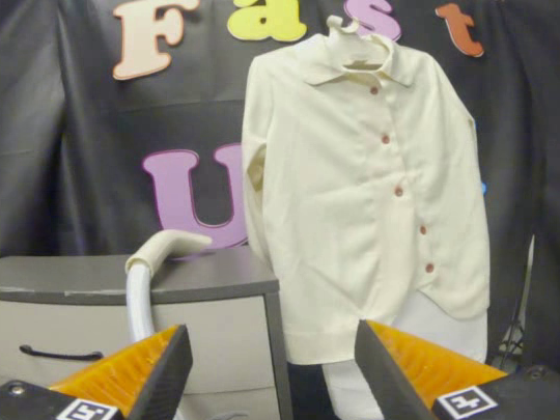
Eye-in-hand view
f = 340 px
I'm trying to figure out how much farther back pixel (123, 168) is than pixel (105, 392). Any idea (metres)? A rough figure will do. 0.71 m.
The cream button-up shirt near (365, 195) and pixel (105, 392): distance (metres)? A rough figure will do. 0.47 m.
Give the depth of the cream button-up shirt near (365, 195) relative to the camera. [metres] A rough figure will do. 0.51 m.
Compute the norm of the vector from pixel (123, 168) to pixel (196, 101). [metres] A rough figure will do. 0.27 m.
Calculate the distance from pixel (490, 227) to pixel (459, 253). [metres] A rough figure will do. 0.53 m.
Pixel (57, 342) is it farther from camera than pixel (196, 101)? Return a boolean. False
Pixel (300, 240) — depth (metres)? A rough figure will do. 0.48 m.
